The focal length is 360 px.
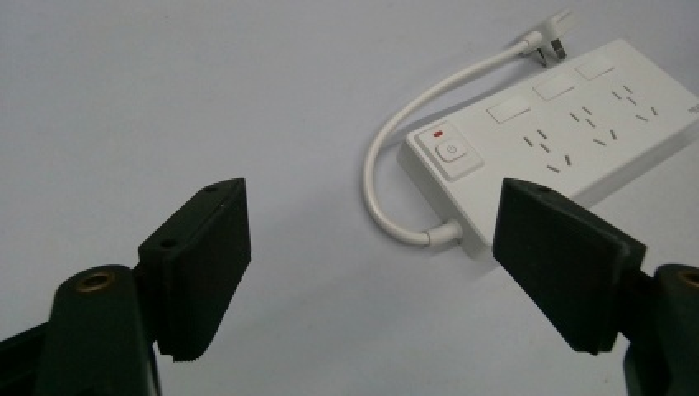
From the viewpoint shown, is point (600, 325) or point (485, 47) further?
point (485, 47)

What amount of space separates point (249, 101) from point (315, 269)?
5.36 inches

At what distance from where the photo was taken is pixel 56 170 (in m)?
0.227

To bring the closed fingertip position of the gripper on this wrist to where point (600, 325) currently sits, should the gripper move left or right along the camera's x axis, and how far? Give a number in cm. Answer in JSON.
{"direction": "right", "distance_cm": 4.2}

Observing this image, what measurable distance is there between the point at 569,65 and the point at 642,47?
0.118 metres

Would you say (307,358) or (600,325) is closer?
(600,325)

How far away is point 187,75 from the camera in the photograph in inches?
10.63

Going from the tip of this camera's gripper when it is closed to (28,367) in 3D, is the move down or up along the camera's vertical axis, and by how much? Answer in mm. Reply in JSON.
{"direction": "down", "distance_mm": 22}

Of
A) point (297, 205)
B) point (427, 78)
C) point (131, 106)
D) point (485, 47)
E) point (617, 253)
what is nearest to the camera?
point (617, 253)

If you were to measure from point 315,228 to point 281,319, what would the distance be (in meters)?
0.056

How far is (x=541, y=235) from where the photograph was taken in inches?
3.49

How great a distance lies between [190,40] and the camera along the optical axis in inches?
11.29

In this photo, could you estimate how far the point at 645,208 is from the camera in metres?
0.241

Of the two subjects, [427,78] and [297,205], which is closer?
[297,205]

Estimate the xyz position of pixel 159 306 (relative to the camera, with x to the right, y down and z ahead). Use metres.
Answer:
(-0.038, 0.022, 0.072)

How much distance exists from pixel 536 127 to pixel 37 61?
1.193 ft

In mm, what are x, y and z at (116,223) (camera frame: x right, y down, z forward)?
(-140, 16, 214)

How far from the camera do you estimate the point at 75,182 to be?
0.737 feet

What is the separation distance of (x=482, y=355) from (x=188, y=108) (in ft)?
0.816

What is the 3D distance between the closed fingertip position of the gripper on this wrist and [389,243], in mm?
109

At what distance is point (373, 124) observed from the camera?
25.9 cm

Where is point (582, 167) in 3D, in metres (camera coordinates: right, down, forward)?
(0.147, -0.019, 0.222)

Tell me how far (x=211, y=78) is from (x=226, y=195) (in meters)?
0.212

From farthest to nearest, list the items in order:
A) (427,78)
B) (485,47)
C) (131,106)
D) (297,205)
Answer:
(485,47) → (427,78) → (131,106) → (297,205)

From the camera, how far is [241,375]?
181mm

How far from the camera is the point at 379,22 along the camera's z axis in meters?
0.311

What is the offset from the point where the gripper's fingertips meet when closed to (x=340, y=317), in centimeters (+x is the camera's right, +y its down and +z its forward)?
(-1.5, 6.0, 8.5)
